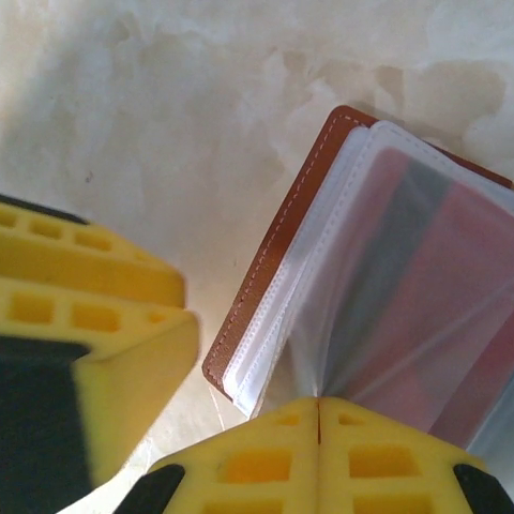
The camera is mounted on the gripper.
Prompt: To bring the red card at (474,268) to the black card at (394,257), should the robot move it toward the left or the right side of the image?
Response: Left

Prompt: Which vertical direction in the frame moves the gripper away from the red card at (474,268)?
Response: Down

